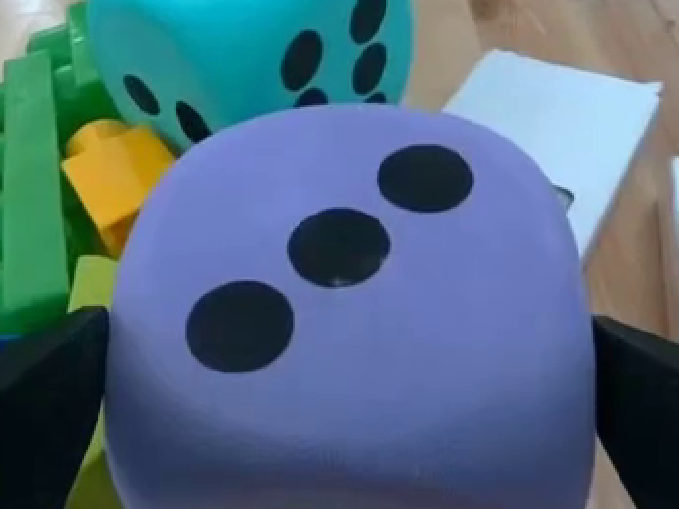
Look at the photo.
What's the planar correction from the current tool axis to the die at pixel (342, 324)?
=> Left by 0.2 cm; up by 1.1 cm.
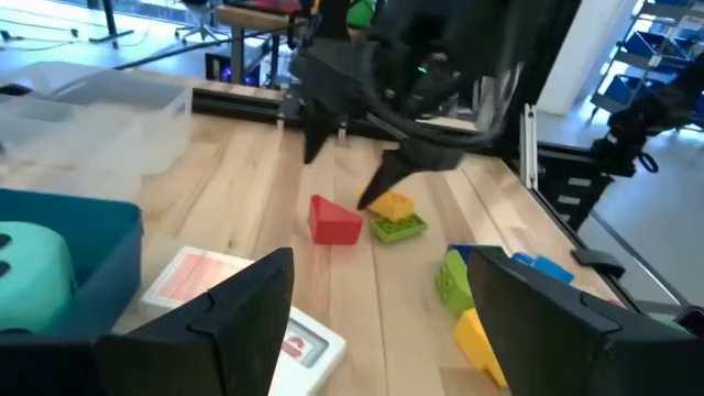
What's the planar correction from the current tool axis to the card pack at pixel (204, 276)?
=> Left by 13.5 cm; down by 10.3 cm.
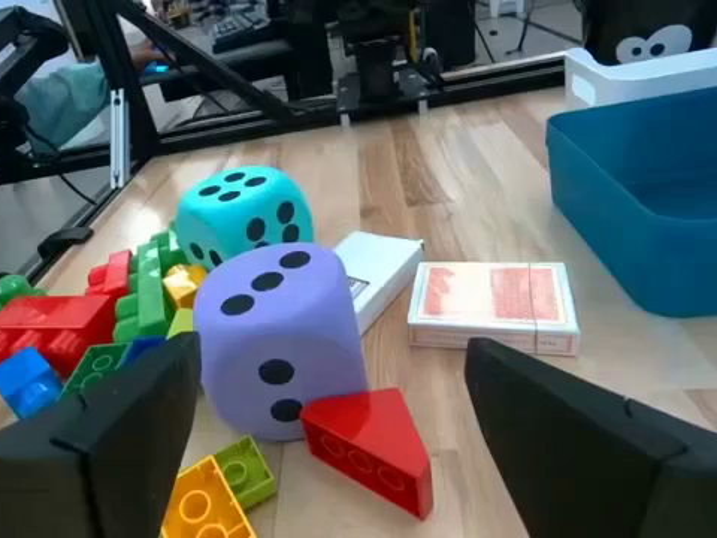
What's the planar correction from the current tool axis to the red wedge brick?
=> Right by 2.4 cm; down by 9.0 cm.
